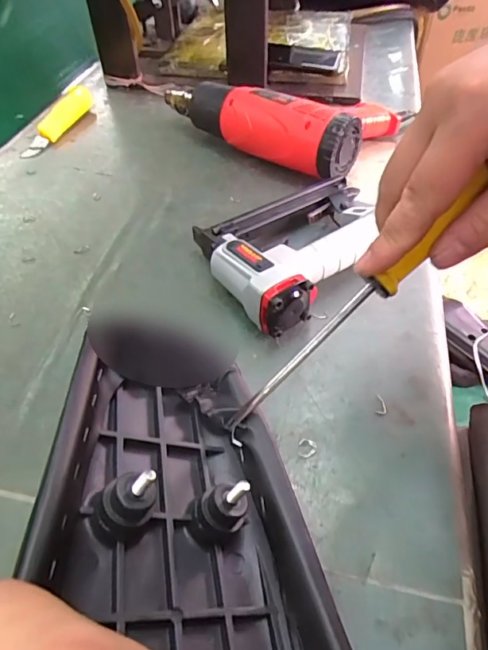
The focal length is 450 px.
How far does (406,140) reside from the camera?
0.227 meters

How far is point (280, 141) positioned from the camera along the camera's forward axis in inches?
19.57

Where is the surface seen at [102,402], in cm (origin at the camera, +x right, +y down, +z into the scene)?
(-7.7, 4.2, 24.1)

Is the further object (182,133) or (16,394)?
(182,133)

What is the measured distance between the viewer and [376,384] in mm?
331

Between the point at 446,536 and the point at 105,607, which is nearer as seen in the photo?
the point at 105,607

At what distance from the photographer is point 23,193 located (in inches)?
19.96

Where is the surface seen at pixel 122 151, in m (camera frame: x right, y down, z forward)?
(-0.156, -0.224, 0.577)

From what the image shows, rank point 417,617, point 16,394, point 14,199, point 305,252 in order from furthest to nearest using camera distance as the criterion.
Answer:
point 14,199 > point 305,252 > point 16,394 > point 417,617

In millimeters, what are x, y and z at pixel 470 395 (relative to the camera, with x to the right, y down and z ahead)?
(624, 194, 1232)

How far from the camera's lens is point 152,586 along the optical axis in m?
0.192

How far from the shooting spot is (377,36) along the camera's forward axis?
2.848 feet

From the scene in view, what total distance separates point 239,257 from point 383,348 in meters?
0.136

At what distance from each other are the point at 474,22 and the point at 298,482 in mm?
2168

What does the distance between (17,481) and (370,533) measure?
8.79 inches

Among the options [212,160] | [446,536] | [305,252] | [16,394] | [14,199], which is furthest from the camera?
[212,160]

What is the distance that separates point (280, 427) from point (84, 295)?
0.695ft

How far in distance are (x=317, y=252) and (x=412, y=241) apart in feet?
0.541

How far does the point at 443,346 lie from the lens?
0.356 m

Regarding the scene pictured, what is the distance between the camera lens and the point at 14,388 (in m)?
0.331

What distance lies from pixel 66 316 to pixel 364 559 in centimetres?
29.0

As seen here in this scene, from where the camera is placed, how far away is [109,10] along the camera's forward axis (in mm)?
628
